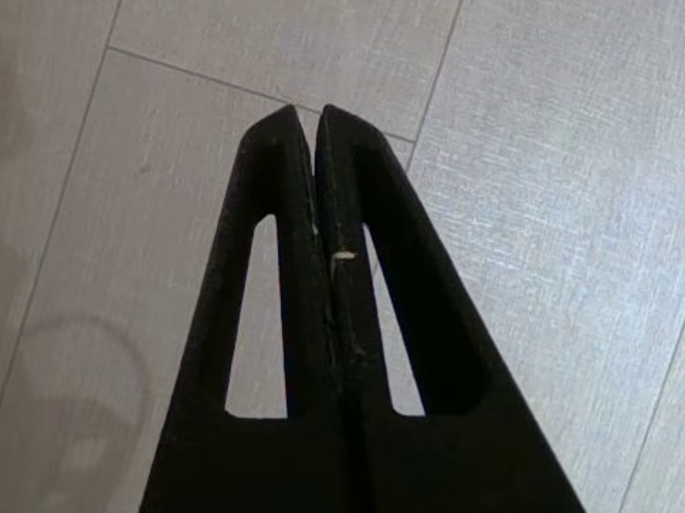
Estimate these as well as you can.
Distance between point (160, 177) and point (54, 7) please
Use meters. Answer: 0.125
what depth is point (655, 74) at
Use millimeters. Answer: 593
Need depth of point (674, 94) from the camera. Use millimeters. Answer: 597
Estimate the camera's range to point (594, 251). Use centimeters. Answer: 60.8
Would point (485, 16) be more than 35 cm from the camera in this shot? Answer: Yes.
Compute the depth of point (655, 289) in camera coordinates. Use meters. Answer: 0.618
